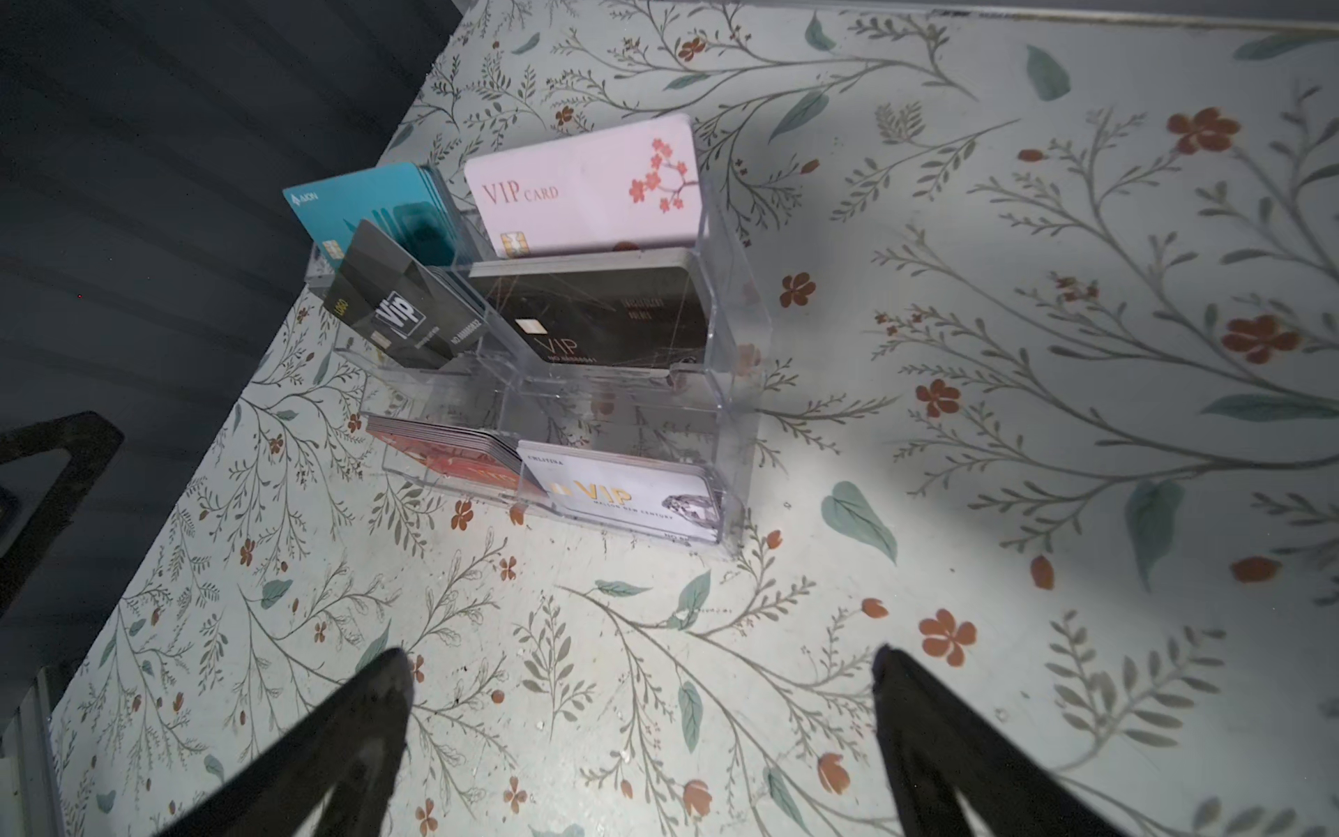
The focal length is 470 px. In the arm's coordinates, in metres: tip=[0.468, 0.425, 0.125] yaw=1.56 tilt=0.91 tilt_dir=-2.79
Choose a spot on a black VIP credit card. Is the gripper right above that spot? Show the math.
Black VIP credit card: at (602, 309)
Where the gripper would land: (755, 635)
Offset right in the image ≈ -0.024 m
Offset up in the image ≈ 0.099 m
Image right, in the arm's axes = (cos(yaw), sin(yaw)) = (cos(1.56), sin(1.56)) = (0.011, 1.000)
Image up, in the arm's axes = (-sin(yaw), cos(yaw)) = (-1.000, 0.011)
Move = offset right × image right + offset up × image up = -0.024 × (0.011, 1.000) + 0.099 × (-1.000, 0.011) = (-0.099, -0.023) m
Goal = tip + move = (0.468, 0.425) + (-0.099, -0.023) = (0.369, 0.402) m
Length of the move = √((-0.099)² + (-0.023)²) = 0.102 m
Lined up (within 0.02 m)? 0.102 ≥ 0.02, so no
